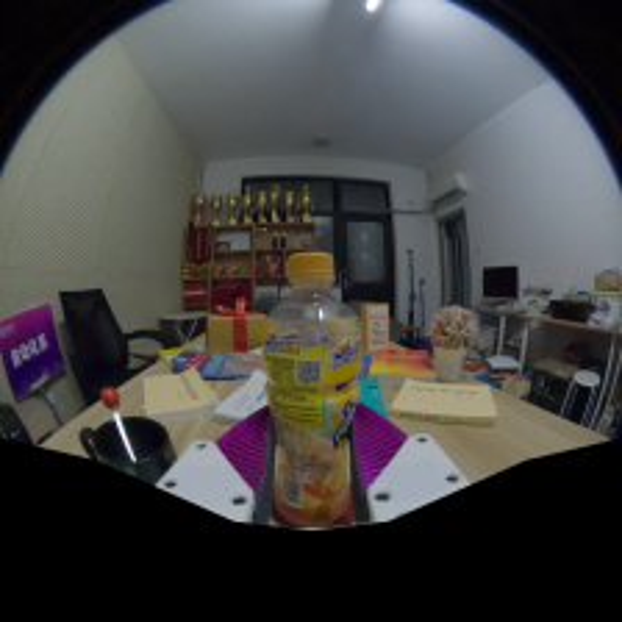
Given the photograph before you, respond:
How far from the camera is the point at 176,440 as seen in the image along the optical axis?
0.26 m

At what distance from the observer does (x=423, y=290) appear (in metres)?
3.62

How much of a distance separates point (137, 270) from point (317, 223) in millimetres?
2501

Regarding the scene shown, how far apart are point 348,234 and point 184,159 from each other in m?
2.62

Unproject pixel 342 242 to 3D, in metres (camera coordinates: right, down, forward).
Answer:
(0.464, -0.987, 3.472)

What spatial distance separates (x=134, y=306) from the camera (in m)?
1.85

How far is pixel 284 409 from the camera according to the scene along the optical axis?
121 millimetres

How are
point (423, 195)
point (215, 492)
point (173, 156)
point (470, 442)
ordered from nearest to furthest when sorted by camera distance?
1. point (215, 492)
2. point (470, 442)
3. point (173, 156)
4. point (423, 195)

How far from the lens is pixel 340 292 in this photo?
346.1 cm

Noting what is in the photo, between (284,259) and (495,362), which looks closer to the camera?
(495,362)

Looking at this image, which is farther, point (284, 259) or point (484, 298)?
point (284, 259)

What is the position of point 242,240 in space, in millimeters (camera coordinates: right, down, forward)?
(-928, -948, 3124)

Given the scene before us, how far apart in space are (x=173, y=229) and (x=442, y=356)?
10.218 ft

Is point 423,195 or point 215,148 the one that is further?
point 423,195

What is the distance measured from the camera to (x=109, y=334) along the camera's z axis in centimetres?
108.8

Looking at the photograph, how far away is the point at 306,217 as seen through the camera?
3095 mm

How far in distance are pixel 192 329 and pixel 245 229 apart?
59.58 inches

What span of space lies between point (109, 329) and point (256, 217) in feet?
8.11

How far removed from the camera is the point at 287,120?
7.494 ft

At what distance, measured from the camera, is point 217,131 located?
2.31 m

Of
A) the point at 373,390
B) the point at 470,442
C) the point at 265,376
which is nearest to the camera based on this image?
the point at 470,442

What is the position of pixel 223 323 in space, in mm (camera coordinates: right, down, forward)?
(-265, 40, 700)

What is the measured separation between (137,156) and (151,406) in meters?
2.37
